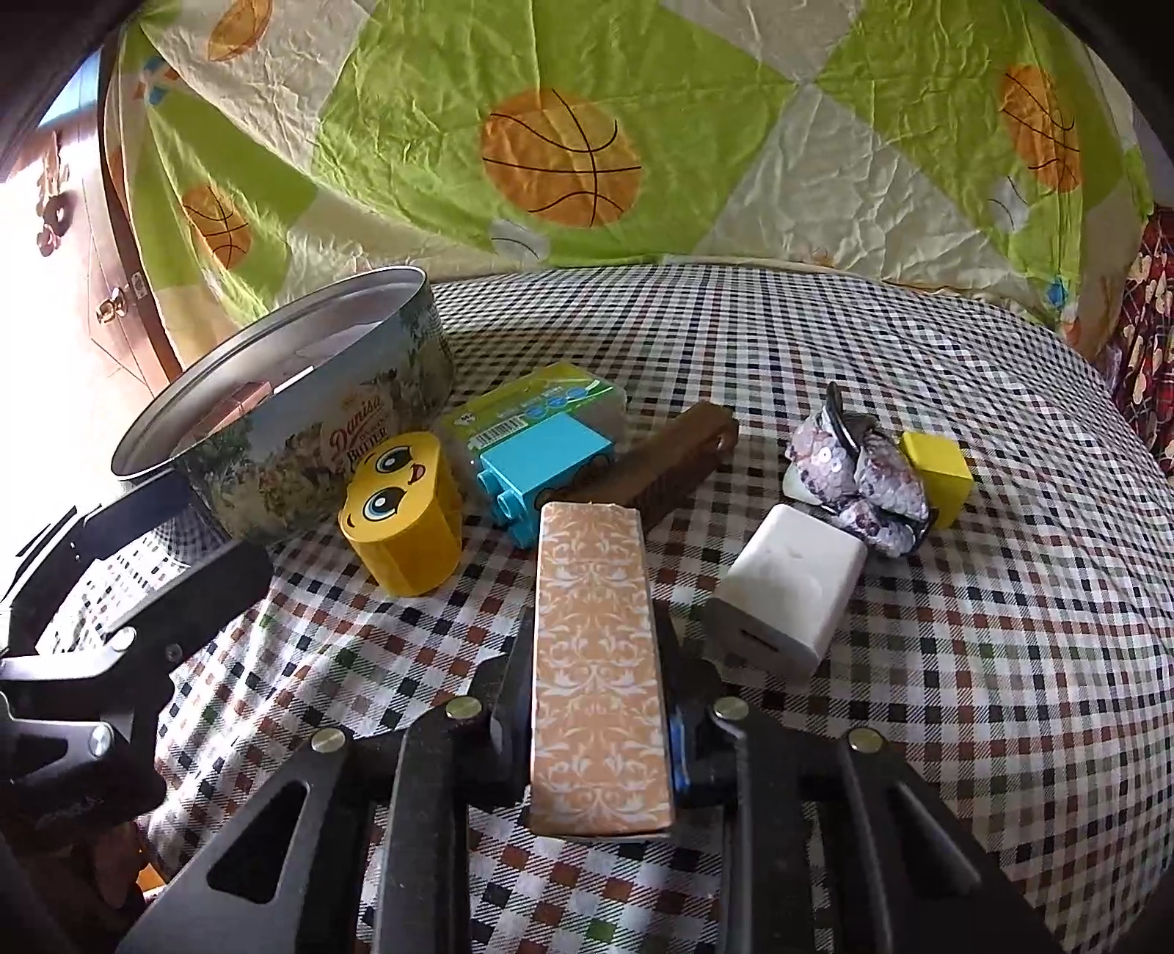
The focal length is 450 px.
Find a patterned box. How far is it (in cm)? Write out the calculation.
Location: (599, 661)
Edge pixels: (533, 669), (660, 670)
Apparent size = sqrt((660 - 533)**2 + (670 - 669)**2) = 127 px
Physical size ~ 2.5 cm
Depth = focal length * physical size / apparent size = 450 * 2.5 / 127 = 8.9 cm
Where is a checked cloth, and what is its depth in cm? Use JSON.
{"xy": [954, 661], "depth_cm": 10.7}
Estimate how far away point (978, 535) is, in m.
0.14
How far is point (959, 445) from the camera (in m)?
0.18
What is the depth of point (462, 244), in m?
0.44
